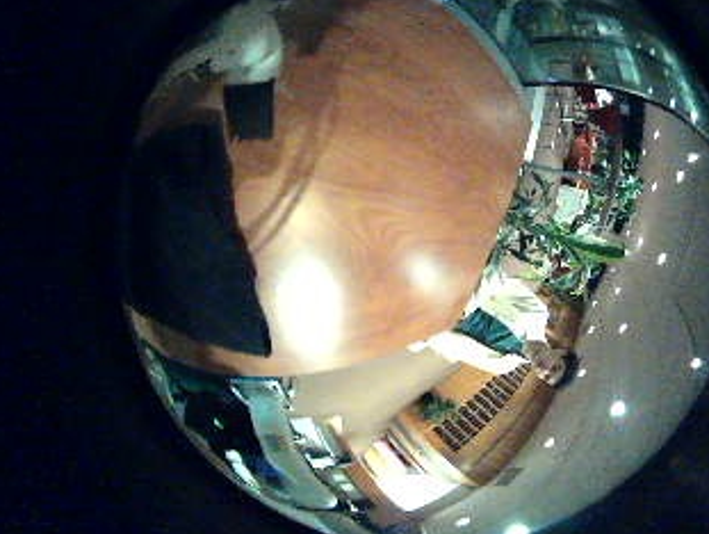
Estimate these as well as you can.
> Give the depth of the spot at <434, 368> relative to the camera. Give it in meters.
About 2.795 meters
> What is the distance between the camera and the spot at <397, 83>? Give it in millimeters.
About 113 millimeters
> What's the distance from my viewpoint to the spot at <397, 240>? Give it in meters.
About 0.221 meters
